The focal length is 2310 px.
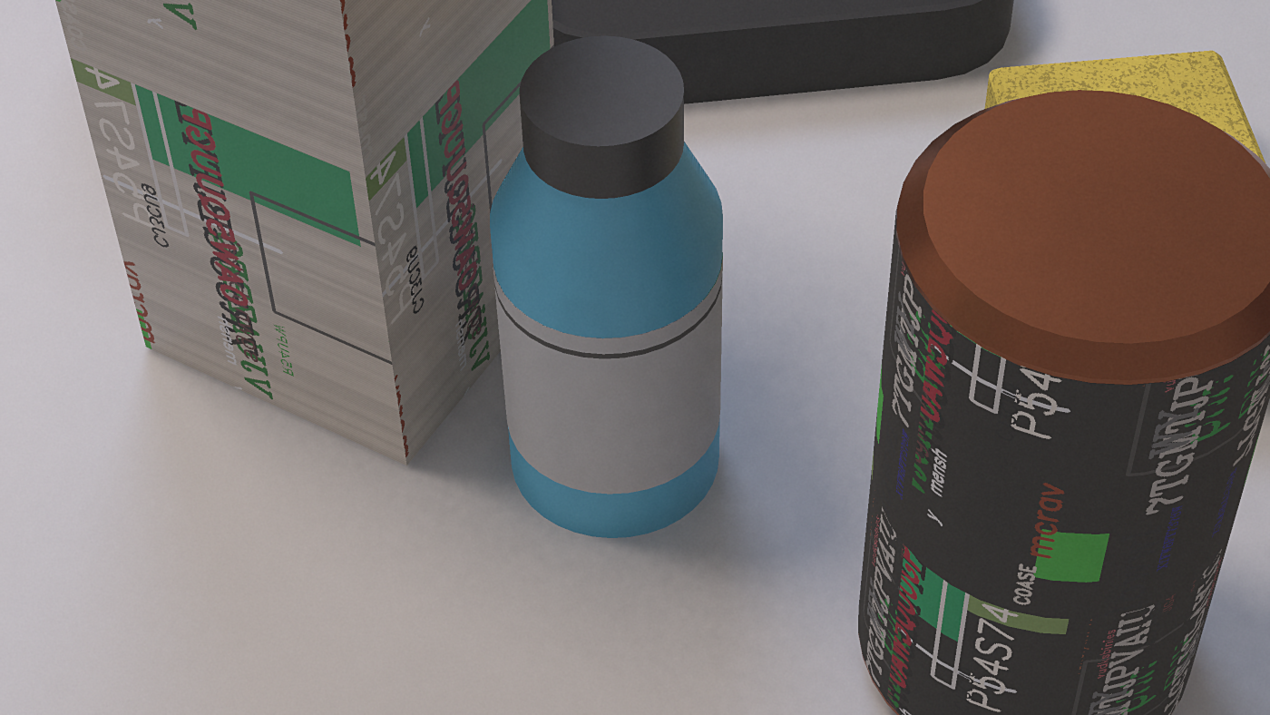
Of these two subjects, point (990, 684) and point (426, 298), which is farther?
point (426, 298)

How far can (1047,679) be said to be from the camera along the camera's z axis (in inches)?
16.34

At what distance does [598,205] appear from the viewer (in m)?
0.42

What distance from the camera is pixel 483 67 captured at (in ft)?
1.50

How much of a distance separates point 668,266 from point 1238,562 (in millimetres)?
140

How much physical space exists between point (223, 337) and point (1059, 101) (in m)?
0.20

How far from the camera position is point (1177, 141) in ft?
1.26

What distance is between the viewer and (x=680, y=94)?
16.49 inches

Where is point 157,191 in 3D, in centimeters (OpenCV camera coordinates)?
(-9.8, -3.4, 47.4)

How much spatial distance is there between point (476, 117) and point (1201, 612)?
170 mm

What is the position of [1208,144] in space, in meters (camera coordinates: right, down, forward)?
(0.095, -0.035, 0.383)

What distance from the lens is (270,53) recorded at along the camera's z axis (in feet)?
1.38

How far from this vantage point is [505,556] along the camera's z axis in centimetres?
48.1

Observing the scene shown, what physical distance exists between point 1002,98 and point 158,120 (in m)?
0.20

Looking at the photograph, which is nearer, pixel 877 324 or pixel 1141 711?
pixel 1141 711

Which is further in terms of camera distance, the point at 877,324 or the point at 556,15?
the point at 556,15

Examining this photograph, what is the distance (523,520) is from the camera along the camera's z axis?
487mm
